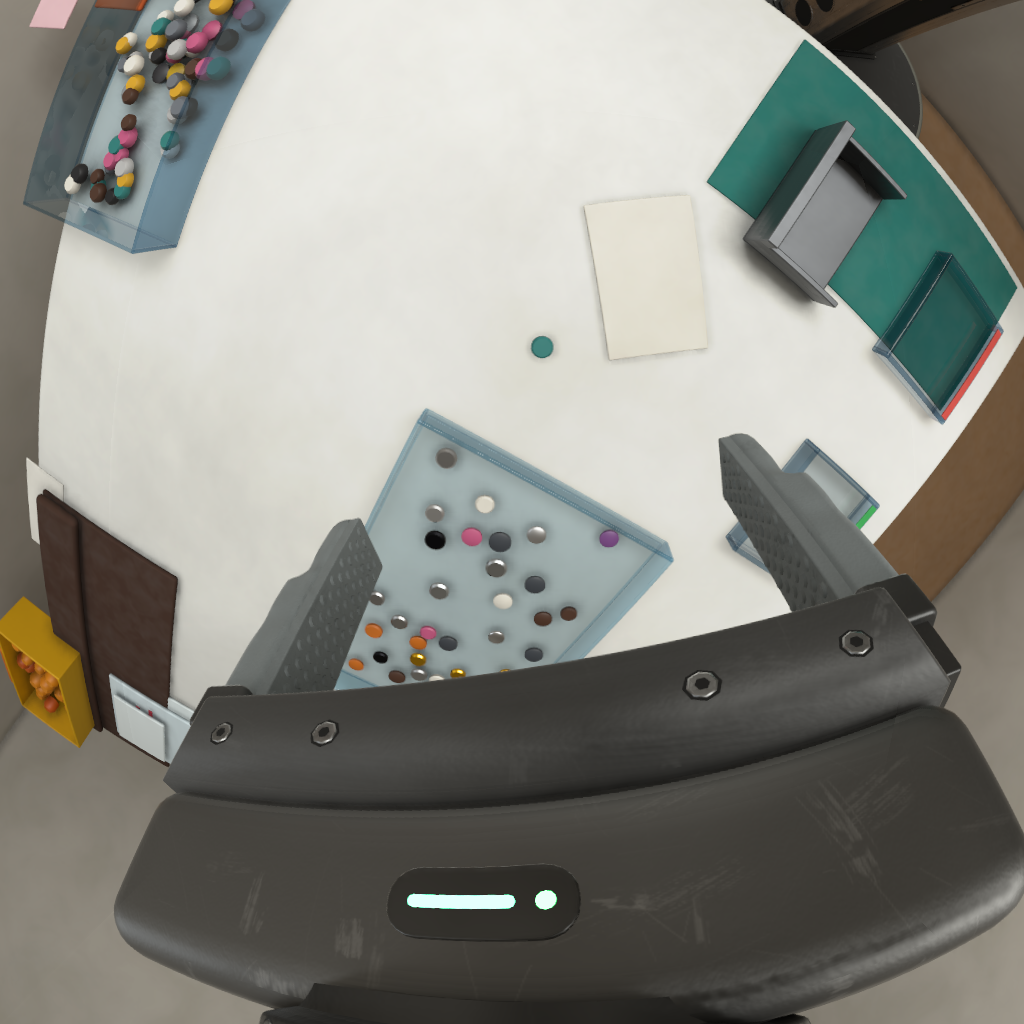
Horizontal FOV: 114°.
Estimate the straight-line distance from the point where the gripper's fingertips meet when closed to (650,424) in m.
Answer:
0.49

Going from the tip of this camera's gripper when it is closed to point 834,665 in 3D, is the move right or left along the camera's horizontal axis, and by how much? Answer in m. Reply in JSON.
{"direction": "right", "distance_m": 0.030}

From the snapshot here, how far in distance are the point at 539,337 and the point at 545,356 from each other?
2.3 centimetres

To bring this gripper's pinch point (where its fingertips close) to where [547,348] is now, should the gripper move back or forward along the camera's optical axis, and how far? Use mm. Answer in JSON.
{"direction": "forward", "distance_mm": 406}

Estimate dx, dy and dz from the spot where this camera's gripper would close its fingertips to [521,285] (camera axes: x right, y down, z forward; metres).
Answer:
(0.002, -0.249, 0.377)

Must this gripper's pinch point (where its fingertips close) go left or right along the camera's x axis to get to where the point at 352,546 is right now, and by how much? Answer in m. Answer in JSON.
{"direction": "left", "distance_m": 0.055}

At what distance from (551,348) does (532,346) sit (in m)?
0.02

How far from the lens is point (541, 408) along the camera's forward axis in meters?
0.60

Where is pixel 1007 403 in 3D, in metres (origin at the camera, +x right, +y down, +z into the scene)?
(1.747, -0.383, 1.177)

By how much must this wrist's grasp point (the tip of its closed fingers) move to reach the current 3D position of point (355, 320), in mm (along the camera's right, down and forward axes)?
(-192, -224, 404)

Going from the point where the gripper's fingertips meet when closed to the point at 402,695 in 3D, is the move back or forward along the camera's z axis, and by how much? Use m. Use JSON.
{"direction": "back", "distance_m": 0.085}

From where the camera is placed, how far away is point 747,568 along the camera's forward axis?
2.297ft

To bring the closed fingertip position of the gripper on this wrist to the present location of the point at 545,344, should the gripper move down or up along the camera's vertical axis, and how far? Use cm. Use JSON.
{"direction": "up", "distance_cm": 18.7}

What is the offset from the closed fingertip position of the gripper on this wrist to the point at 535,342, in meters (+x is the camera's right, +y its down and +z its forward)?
(0.018, -0.189, 0.403)

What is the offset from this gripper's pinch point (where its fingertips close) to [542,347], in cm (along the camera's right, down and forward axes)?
(2.6, -18.4, 40.5)

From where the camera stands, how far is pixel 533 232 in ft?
1.64

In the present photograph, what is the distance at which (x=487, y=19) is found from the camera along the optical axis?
0.37 m

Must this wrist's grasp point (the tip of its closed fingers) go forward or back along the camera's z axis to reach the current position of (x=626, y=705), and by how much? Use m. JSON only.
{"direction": "back", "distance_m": 0.096}

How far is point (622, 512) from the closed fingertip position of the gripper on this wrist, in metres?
0.53

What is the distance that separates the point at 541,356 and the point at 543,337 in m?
0.02
